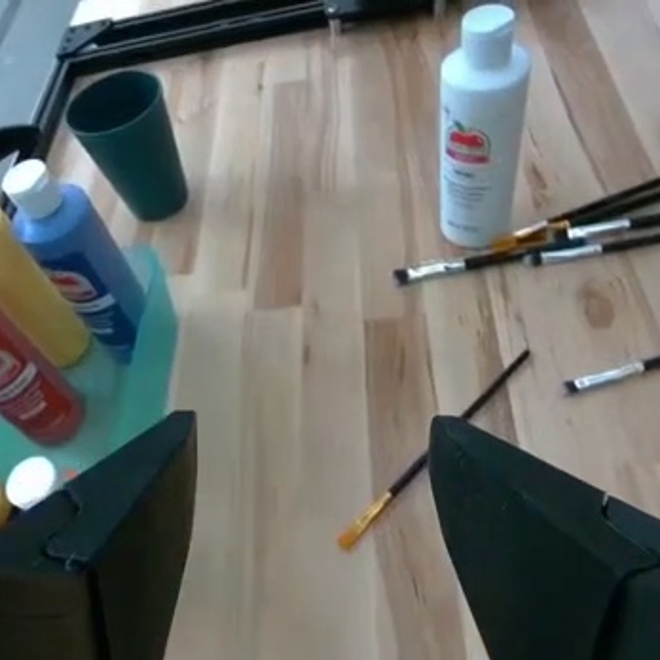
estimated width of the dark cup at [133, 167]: 0.06 m
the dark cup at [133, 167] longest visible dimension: 0.12 m
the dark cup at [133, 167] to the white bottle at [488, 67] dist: 0.27 m
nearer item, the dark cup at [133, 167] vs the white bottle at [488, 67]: the white bottle
